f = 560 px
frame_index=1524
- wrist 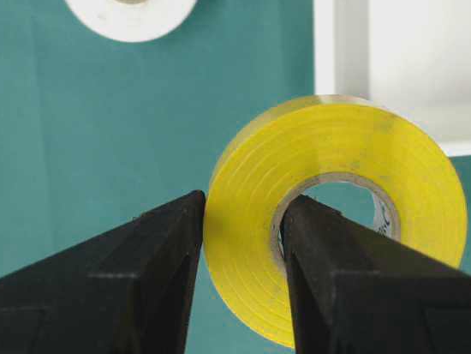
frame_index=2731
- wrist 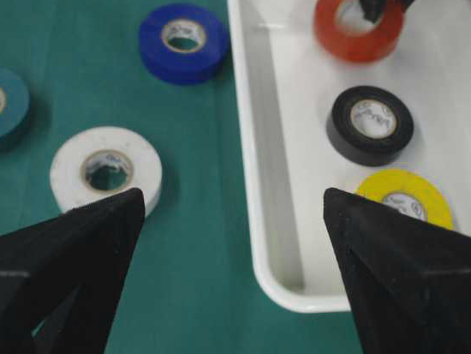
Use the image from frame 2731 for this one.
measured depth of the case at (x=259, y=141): 416 mm.
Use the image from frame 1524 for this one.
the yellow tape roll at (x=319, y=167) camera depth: 133 mm.
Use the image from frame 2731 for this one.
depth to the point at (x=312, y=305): 330 mm.
